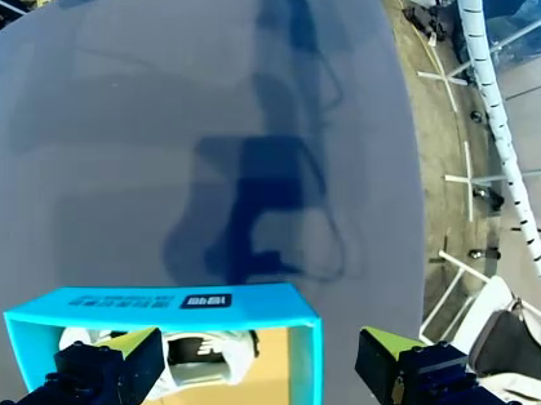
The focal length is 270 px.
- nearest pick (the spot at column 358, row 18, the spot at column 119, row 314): The spot at column 119, row 314.
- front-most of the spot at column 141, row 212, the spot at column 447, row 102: The spot at column 141, row 212.
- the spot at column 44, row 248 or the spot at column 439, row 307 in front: The spot at column 44, row 248.
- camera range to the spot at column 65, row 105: 34.6 cm.
